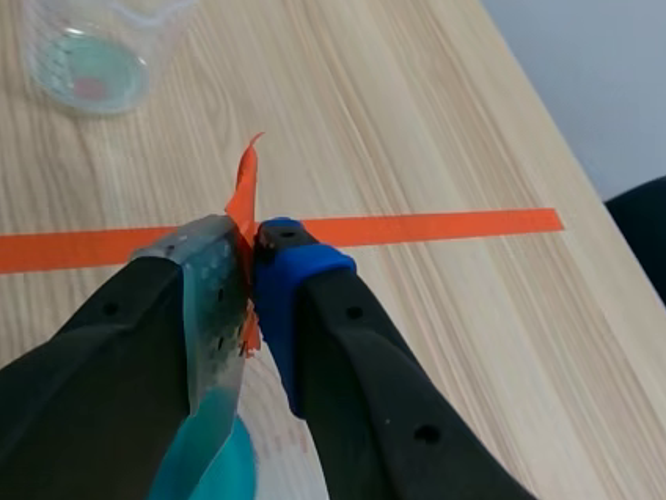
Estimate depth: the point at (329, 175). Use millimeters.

The range from the camera to the point at (329, 175) is 391 mm.

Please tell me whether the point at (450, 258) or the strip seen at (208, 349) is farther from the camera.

Measured from the camera, the farther of the point at (450, 258) and the strip seen at (208, 349) is the point at (450, 258).

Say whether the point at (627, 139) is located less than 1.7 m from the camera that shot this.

Yes

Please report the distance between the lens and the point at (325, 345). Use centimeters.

The point at (325, 345) appears at a camera distance of 9.1 cm.

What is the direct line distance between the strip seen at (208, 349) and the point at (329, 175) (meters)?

In the real scene, the strip seen at (208, 349) and the point at (329, 175) are separated by 0.283 m, point to point.

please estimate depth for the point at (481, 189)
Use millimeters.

The estimated depth of the point at (481, 189) from the camera is 451 mm.

